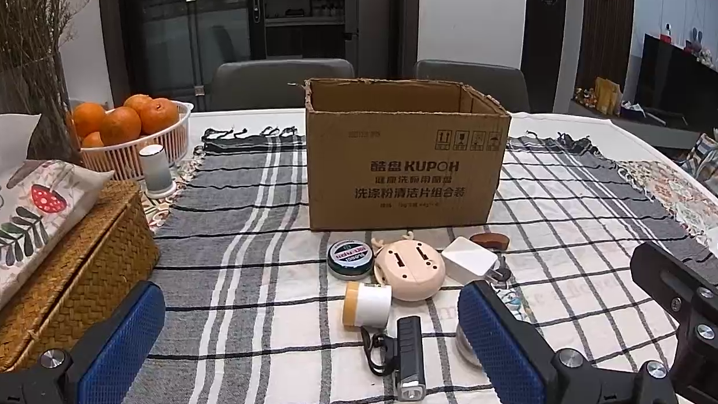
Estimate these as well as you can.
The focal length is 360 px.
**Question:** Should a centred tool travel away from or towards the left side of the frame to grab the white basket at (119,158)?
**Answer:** Towards.

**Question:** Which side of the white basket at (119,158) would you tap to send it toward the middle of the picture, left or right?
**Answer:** Left.

